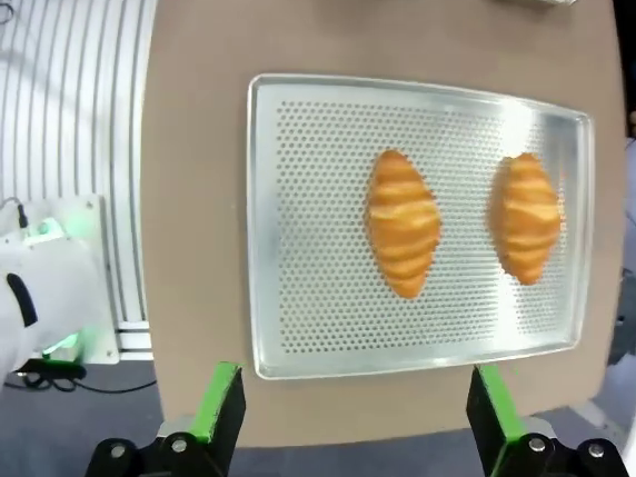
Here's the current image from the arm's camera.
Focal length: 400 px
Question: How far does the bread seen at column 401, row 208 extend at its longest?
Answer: 138 mm

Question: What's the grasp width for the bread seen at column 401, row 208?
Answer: 69 mm

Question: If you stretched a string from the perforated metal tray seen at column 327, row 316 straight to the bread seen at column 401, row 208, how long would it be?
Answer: 136 mm

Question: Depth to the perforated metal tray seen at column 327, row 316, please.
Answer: 412 mm

